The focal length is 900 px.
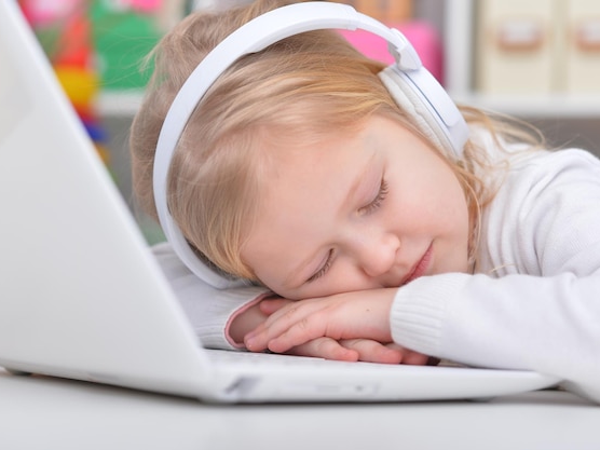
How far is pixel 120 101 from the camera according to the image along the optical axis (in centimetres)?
223

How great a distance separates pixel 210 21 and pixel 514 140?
0.48 m

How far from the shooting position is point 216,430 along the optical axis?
0.50 meters

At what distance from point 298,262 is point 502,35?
55.6 inches

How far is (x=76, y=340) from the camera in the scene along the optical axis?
566mm

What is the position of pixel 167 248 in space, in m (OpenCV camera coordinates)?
(-0.18, 0.03, 1.24)

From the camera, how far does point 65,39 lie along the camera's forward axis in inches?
97.7

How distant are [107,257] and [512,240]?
57 centimetres

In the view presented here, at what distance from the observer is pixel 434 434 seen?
0.50 meters

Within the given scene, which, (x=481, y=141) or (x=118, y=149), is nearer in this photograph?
(x=481, y=141)

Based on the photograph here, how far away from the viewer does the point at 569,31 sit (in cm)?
208

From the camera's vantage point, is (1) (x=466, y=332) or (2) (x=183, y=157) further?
(2) (x=183, y=157)

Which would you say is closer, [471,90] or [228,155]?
[228,155]

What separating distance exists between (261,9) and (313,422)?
0.61m

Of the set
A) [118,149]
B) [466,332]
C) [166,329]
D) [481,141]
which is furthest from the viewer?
[118,149]

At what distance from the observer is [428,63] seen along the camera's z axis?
2.24 m

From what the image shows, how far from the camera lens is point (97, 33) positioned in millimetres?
2473

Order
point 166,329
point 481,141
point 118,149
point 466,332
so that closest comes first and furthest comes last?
point 166,329, point 466,332, point 481,141, point 118,149

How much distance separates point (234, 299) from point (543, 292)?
1.29ft

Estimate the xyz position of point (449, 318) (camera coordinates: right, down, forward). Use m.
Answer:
(0.12, 0.07, 0.71)

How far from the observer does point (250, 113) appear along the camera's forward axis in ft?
2.89

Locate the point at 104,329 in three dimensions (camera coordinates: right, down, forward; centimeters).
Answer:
(-11, 6, 52)

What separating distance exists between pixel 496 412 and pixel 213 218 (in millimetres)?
422
